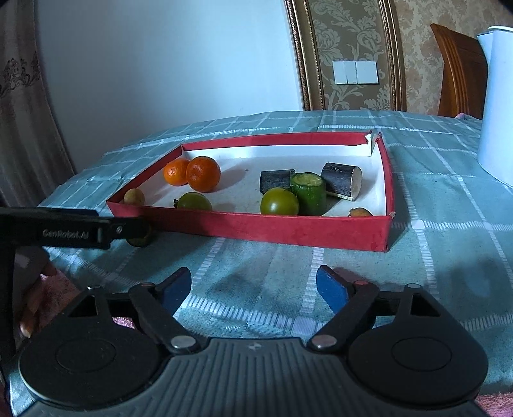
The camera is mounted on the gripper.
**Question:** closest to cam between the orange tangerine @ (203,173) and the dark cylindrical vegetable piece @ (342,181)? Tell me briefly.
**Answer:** The dark cylindrical vegetable piece is closer.

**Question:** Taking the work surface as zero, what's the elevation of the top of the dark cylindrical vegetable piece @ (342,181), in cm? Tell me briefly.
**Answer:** It reaches 3.6 centimetres.

